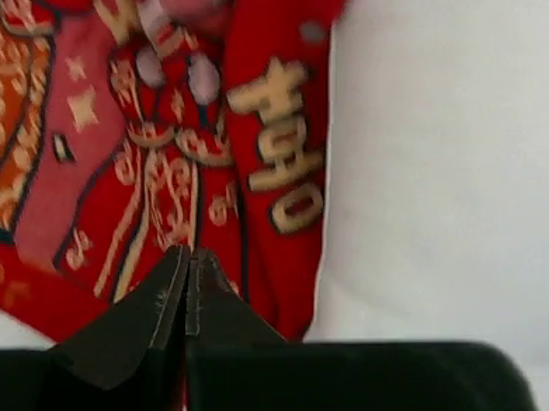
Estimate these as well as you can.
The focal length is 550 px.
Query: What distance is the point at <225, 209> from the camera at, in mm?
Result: Roughly 319mm.
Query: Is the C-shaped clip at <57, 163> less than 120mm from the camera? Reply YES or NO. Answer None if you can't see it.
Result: None
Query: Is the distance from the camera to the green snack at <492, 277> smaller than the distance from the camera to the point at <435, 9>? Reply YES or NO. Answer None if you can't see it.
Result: None
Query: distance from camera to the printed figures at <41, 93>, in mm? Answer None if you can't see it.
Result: Roughly 307mm.
